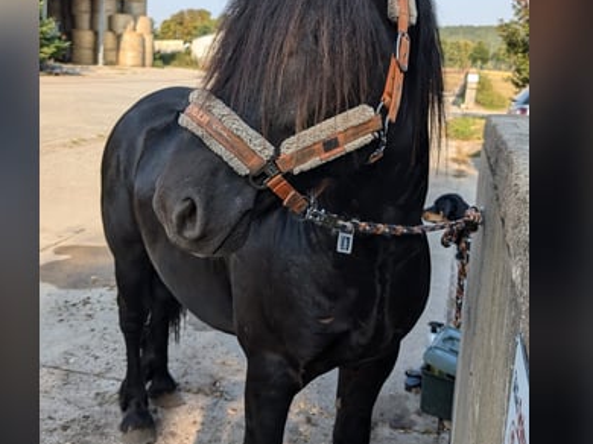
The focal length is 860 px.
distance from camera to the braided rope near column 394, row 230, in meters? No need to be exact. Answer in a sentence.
Seen from the camera, the braided rope near column 394, row 230 lies at a depth of 1.56 m.
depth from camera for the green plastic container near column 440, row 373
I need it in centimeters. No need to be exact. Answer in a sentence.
The depth of the green plastic container near column 440, row 373 is 257 cm.
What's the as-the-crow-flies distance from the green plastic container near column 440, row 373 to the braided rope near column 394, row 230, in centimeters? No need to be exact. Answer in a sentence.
The 3D distance between the green plastic container near column 440, row 373 and the braided rope near column 394, row 230 comes to 117 cm.
